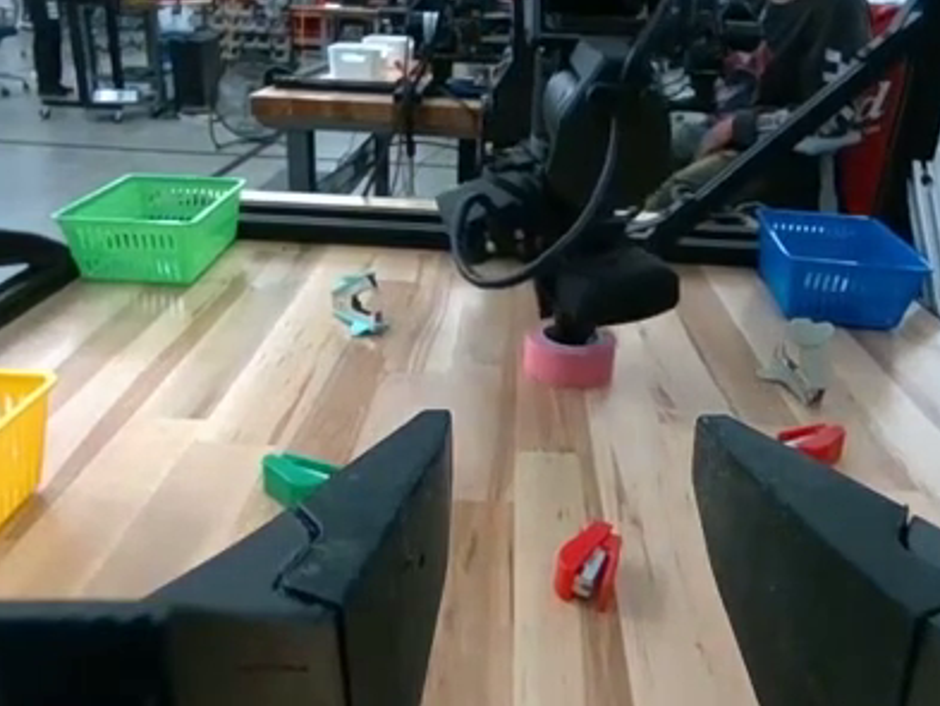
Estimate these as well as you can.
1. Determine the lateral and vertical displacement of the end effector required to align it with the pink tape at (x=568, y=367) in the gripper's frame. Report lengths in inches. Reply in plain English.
To line the gripper up with the pink tape at (x=568, y=367) in its own frame, it should move 1.1 in to the right and 5.5 in down.
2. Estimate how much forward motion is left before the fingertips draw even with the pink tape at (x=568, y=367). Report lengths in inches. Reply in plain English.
The approach depth from the fingertips to the pink tape at (x=568, y=367) is about 14.6 in.
